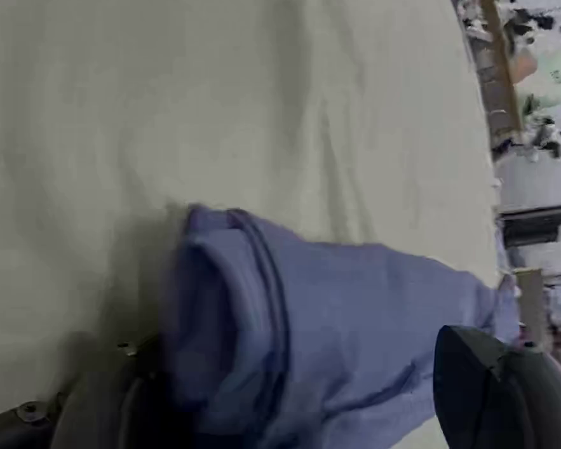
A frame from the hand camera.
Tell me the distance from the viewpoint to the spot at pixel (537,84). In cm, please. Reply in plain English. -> It's about 412 cm away.
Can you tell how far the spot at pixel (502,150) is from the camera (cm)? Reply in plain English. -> The spot at pixel (502,150) sits about 390 cm away.
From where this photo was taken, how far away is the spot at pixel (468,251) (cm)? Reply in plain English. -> Roughly 54 cm.
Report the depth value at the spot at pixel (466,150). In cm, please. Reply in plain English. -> Looks like 61 cm.
